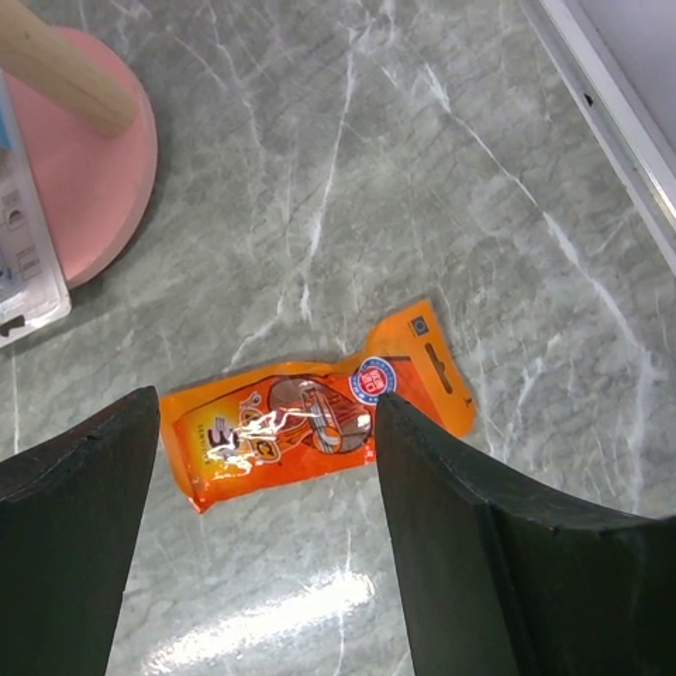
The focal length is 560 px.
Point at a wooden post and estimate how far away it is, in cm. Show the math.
Position in the image: (0, 28)
Endpoints: (15, 75), (47, 26)
Size in the image = sqrt((47 - 15)**2 + (75 - 26)**2) = 59 px
Actual size ~ 2.8 cm
Distance = focal length * actual size / size in the image = 560 * 2.8 / 59 = 26.6 cm
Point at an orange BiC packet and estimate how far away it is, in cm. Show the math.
Position in the image: (292, 421)
Endpoints: (172, 468), (452, 364)
Size in the image = sqrt((452 - 172)**2 + (468 - 364)**2) = 299 px
Actual size ~ 17.2 cm
Distance = focal length * actual size / size in the image = 560 * 17.2 / 299 = 32.2 cm
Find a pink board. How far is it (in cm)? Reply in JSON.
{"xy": [95, 179], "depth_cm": 34.6}
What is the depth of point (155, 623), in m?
0.35
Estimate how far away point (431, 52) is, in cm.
31.7
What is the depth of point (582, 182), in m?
0.29
